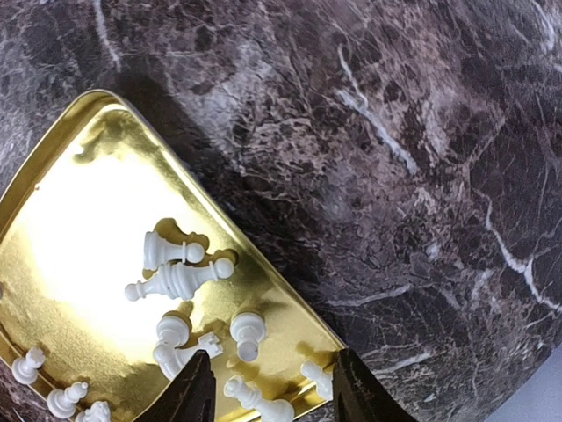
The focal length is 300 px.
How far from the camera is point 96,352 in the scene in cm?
13.1

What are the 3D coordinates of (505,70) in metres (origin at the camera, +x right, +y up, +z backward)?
(0.116, 0.070, -0.107)

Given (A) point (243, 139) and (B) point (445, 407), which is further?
(B) point (445, 407)

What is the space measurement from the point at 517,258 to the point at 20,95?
276 millimetres

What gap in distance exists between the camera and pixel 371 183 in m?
0.119

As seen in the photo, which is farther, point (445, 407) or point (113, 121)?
point (445, 407)

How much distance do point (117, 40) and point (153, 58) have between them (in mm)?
20

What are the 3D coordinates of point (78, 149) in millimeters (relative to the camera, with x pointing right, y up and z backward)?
(-82, 26, -107)

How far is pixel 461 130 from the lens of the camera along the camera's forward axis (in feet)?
0.375

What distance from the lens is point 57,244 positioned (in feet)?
0.382

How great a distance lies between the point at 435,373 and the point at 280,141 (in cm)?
16.3

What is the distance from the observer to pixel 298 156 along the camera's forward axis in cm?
11.5

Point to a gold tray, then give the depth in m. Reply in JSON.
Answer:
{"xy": [78, 229], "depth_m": 0.115}

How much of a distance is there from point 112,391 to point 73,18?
19.6 cm

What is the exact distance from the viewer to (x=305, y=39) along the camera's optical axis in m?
0.104

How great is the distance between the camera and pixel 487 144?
0.116 metres

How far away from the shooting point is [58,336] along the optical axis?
0.128m
